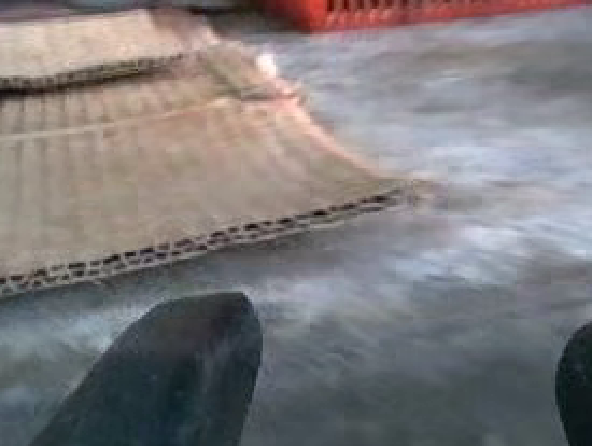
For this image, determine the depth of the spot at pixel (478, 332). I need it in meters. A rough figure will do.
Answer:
~0.19m
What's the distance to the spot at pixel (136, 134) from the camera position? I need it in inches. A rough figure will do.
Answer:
~12in
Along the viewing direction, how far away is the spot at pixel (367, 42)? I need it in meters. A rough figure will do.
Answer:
~0.47m
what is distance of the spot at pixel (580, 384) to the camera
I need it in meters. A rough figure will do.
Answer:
~0.10m
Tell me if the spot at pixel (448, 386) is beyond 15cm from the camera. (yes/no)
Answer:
yes
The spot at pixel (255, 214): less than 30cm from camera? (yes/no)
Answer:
yes
